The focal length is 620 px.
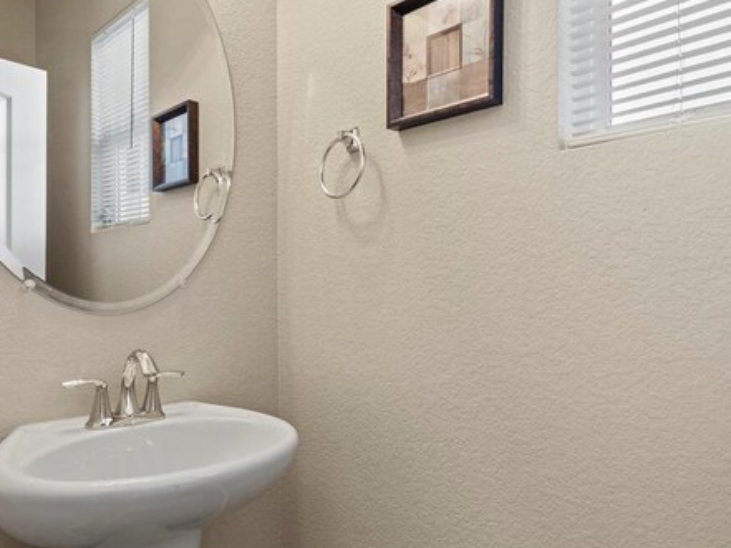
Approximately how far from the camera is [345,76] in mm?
1477

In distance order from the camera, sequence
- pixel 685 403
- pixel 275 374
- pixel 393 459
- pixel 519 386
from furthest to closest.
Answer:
1. pixel 275 374
2. pixel 393 459
3. pixel 519 386
4. pixel 685 403

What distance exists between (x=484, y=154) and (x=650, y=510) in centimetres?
69

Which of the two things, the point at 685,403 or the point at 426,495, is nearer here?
the point at 685,403

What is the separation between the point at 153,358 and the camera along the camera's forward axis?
1418mm

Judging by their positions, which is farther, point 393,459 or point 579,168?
point 393,459

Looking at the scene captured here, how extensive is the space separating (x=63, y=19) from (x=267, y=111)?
1.67 ft

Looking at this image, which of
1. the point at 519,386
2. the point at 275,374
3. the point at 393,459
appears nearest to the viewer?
the point at 519,386

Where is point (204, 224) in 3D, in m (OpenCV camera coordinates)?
(-0.39, -0.12, 1.51)

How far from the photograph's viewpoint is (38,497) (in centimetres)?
90

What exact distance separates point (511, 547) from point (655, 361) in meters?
0.45

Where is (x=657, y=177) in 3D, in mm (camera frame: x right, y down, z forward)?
(461, -152, 967)

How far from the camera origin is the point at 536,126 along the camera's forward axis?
112cm

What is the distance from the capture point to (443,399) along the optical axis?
1.26 meters

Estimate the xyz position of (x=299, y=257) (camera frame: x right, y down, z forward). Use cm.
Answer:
(-17, -4, 159)

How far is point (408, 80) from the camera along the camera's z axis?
133 centimetres

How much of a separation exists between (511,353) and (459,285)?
17 cm

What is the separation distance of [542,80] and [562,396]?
1.85 ft

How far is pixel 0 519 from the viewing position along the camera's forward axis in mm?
983

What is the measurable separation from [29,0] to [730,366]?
146 centimetres

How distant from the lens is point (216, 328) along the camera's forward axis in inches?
60.0

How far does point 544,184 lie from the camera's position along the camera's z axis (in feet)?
3.63

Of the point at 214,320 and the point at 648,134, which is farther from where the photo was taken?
the point at 214,320
